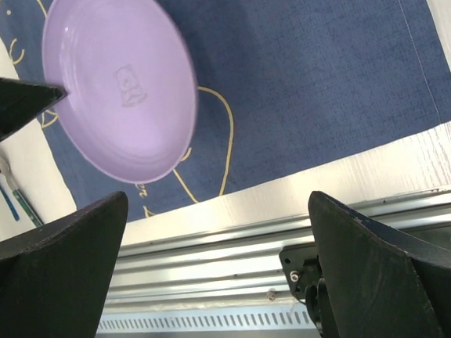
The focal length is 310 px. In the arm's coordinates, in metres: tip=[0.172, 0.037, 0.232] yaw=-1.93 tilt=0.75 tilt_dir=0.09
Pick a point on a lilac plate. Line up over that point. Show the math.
Lilac plate: pixel (113, 48)
Spot straight below the gripper: (291, 133)
Error right in the image ≈ -0.169 m
Error up in the image ≈ 0.086 m
Image right, in the arm's axes = (cos(yaw), sin(yaw)) = (cos(-1.93), sin(-1.93)) = (-0.352, -0.936)
Image up, in the arm's axes = (-sin(yaw), cos(yaw)) = (0.936, -0.352)
Move = error right · image right + error up · image up = -0.169 · (-0.352, -0.936) + 0.086 · (0.936, -0.352) = (0.140, 0.128) m
Target = tip + move = (0.172, 0.037) + (0.140, 0.128) = (0.312, 0.165) m
Length of the move = √(0.140² + 0.128²) = 0.190 m
Lined up before the move (within 0.02 m)? 0.190 ≥ 0.02, so no
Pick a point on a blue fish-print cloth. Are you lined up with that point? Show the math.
Blue fish-print cloth: pixel (321, 67)
Spot straight below the gripper: (291, 133)
Error right in the image ≈ 0.028 m
Error up in the image ≈ 0.071 m
Image right, in the arm's axes = (cos(yaw), sin(yaw)) = (cos(-1.93), sin(-1.93)) = (-0.352, -0.936)
Image up, in the arm's axes = (-sin(yaw), cos(yaw)) = (0.936, -0.352)
Move = error right · image right + error up · image up = 0.028 · (-0.352, -0.936) + 0.071 · (0.936, -0.352) = (0.057, -0.051) m
Target = tip + move = (0.172, 0.037) + (0.057, -0.051) = (0.229, -0.014) m
Length of the move = √(0.057² + (-0.051)²) = 0.076 m
Lined up (within 0.02 m)? 0.076 ≥ 0.02, so no
